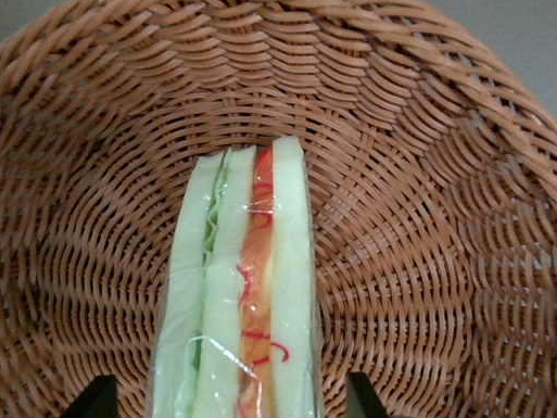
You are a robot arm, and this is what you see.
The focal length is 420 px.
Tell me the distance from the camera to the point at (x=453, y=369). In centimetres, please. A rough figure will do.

~20 cm

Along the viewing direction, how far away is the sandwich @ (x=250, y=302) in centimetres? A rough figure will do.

~13 cm

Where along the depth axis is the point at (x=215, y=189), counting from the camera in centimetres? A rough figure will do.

~17 cm

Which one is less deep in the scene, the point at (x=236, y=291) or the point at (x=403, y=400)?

the point at (x=236, y=291)

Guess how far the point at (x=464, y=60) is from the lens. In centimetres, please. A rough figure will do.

~15 cm

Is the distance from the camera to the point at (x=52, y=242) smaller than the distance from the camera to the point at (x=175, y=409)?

no

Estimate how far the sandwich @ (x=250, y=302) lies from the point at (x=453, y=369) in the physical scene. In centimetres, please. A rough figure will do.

~13 cm

